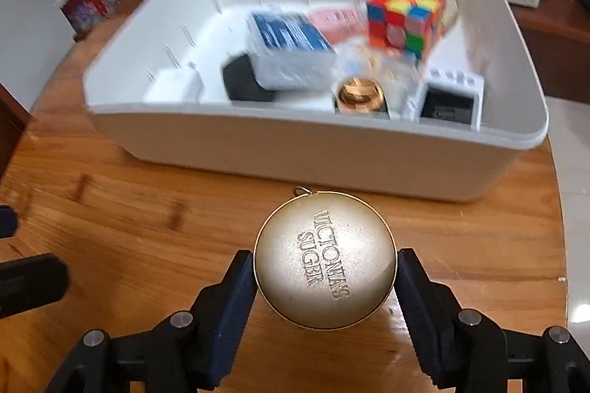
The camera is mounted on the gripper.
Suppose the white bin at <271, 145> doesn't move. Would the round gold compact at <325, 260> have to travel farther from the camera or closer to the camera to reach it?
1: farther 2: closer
1
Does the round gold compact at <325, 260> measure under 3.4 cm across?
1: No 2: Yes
1
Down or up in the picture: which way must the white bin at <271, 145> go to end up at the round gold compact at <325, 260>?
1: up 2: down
2
